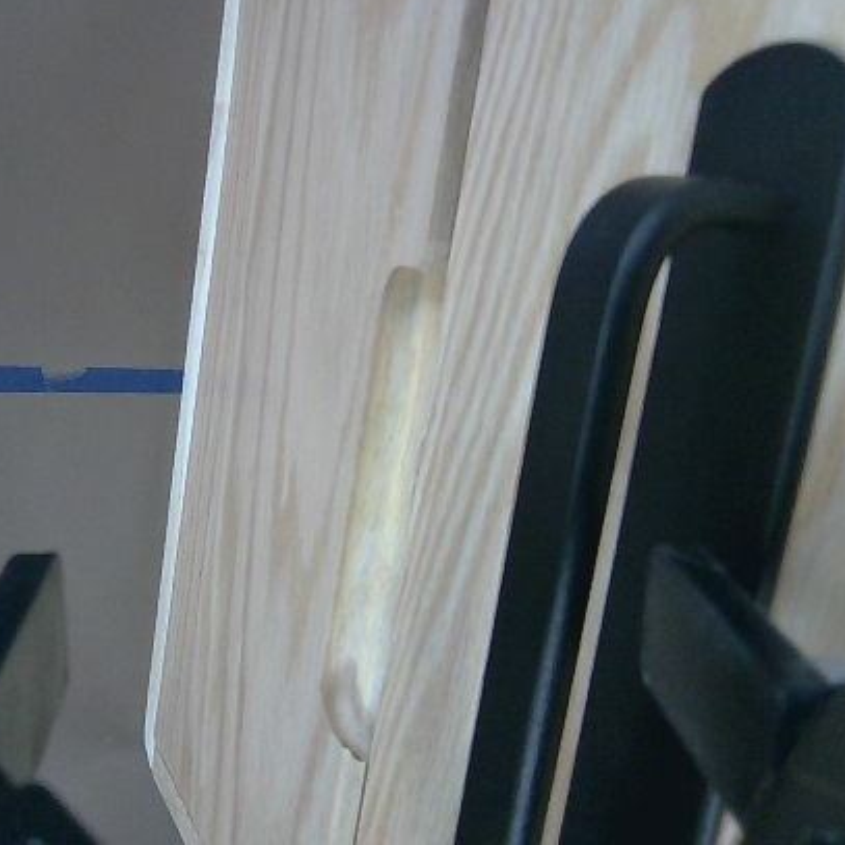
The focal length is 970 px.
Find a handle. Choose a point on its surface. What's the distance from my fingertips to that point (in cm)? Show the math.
Where the fingertips would meet: pixel (352, 579), depth ≈ 15.9 cm
Handle: pixel (756, 241), depth ≈ 14.6 cm
Ahead = object depth - fingertip depth = 14.6 - 15.9 = -1.3 cm
Right of the fingertips ≈ 6.0 cm
Down from the fingertips ≈ -5.4 cm
Distance = √(ahead² + right² + down²) = √((-1.3)² + 6.0² + (-5.4)²) = 8.2 cm
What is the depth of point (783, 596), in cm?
14.4
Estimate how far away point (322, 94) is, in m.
0.28
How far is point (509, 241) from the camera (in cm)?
20.1
